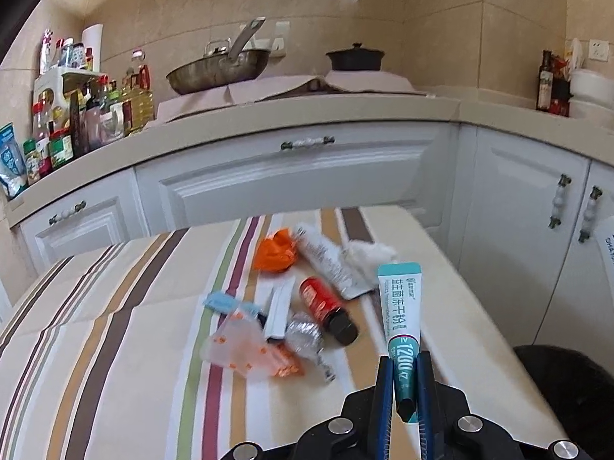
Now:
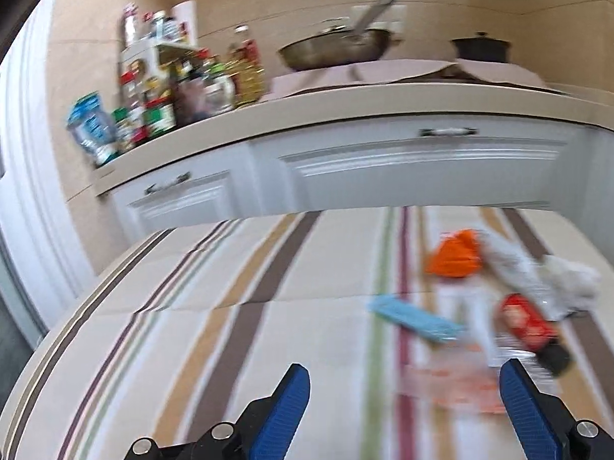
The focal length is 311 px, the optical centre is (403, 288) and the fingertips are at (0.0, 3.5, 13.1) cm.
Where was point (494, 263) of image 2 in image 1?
[309, 255]
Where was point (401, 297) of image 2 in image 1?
[229, 292]
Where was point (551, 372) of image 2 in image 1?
[338, 342]
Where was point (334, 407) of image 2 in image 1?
[168, 381]
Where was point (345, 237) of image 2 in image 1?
[201, 249]
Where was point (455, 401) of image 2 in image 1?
[246, 367]
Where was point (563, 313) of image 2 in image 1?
[364, 291]
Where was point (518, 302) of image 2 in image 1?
[311, 284]
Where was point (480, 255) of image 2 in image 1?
[297, 250]
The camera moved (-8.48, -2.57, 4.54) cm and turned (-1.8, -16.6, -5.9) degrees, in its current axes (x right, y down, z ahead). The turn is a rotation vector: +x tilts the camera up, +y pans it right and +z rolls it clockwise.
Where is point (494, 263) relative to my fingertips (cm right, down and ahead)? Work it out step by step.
Match in image 1: (309, 255)
Lens distortion: too large to triangulate
Estimated depth ≈ 27.9 cm
Right of the camera ≈ 8.4 cm
Down from the camera ≈ -2.4 cm
Offset = (right, down, depth) - fingertips = (8.4, -2.4, 27.9) - (0.0, 3.5, 13.1) = (8.4, -5.9, 14.8) cm
Between the fingers? no
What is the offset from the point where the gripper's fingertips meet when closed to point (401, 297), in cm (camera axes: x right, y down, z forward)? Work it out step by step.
Match in image 1: (229, 292)
Lens distortion: too large to triangulate
Estimated depth ≈ 26.7 cm
Right of the camera = (x - centre x) * depth / focal length = (401 - 403) * 26.7 / 311 = -0.2 cm
Down from the camera = (y - centre y) * depth / focal length = (297 - 288) * 26.7 / 311 = 0.8 cm
Offset = (right, down, depth) - fingertips = (-0.2, 0.8, 26.7) - (0.0, 3.5, 13.1) = (-0.2, -2.7, 13.6) cm
Between the fingers? no
